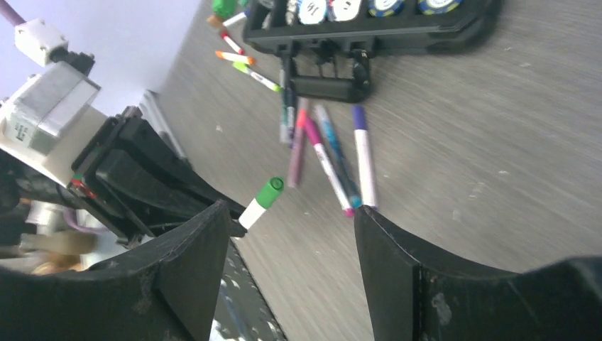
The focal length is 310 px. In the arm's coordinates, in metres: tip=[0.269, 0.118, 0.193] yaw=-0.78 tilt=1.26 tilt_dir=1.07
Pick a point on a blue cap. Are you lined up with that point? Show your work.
Blue cap: pixel (360, 124)
Going straight down, the gripper lands at: (422, 235)
Error right in the picture ≈ -0.052 m
Error up in the picture ≈ 0.124 m
Picture right, in the arm's axes = (cos(yaw), sin(yaw)) = (cos(-0.78), sin(-0.78)) = (0.711, -0.703)
Picture up, in the arm's axes = (-sin(yaw), cos(yaw)) = (0.703, 0.711)
Move = error right × picture right + error up × picture up = -0.052 × (0.711, -0.703) + 0.124 × (0.703, 0.711) = (0.050, 0.125) m
Target = tip + move = (0.269, 0.118) + (0.050, 0.125) = (0.319, 0.243) m
Distance to move = √(0.050² + 0.125²) = 0.135 m
Lined up (within 0.02 m)? 0.135 ≥ 0.02, so no
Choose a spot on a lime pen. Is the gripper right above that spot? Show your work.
Lime pen: pixel (239, 65)
Going straight down, the gripper lands at: (422, 235)
Error right in the picture ≈ -0.277 m
Error up in the picture ≈ 0.306 m
Picture right, in the arm's axes = (cos(yaw), sin(yaw)) = (cos(-0.78), sin(-0.78)) = (0.711, -0.703)
Picture up, in the arm's axes = (-sin(yaw), cos(yaw)) = (0.703, 0.711)
Move = error right × picture right + error up × picture up = -0.277 × (0.711, -0.703) + 0.306 × (0.703, 0.711) = (0.018, 0.412) m
Target = tip + move = (0.269, 0.118) + (0.018, 0.412) = (0.287, 0.530) m
Distance to move = √(0.018² + 0.412²) = 0.412 m
Lined up (within 0.02 m)? 0.412 ≥ 0.02, so no
